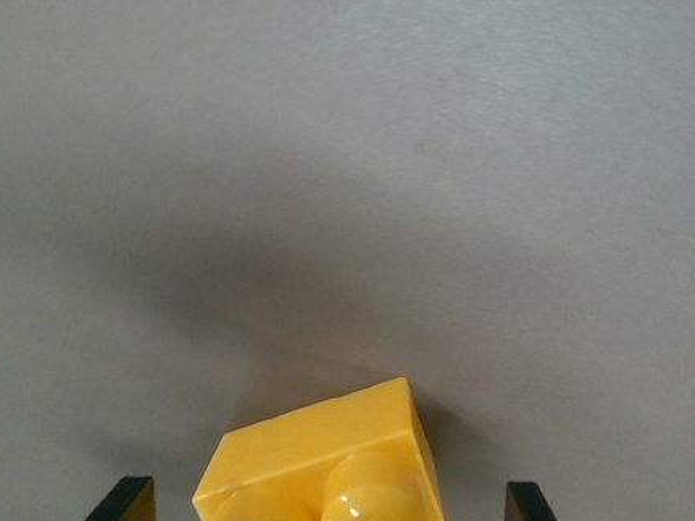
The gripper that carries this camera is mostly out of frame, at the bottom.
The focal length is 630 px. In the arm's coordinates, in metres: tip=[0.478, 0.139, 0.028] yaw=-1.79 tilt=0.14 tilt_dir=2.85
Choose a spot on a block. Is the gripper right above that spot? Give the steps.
Block: at (331, 479)
Going straight down, the gripper lands at: (331, 496)
Gap right in the image ≈ 0.001 m
Gap up in the image ≈ 0.014 m
Image right, in the arm's axes = (cos(yaw), sin(yaw)) = (cos(-1.79), sin(-1.79)) = (-0.217, -0.976)
Image up, in the arm's axes = (-sin(yaw), cos(yaw)) = (0.976, -0.217)
Move = gap right × image right + gap up × image up = 0.001 × (-0.217, -0.976) + 0.014 × (0.976, -0.217) = (0.013, -0.004) m
New position = tip + move = (0.478, 0.139) + (0.013, -0.004) = (0.491, 0.135) m
Length of the move = √(0.013² + (-0.004)²) = 0.014 m
Lined up (within 0.02 m)? 0.014 < 0.02, so yes
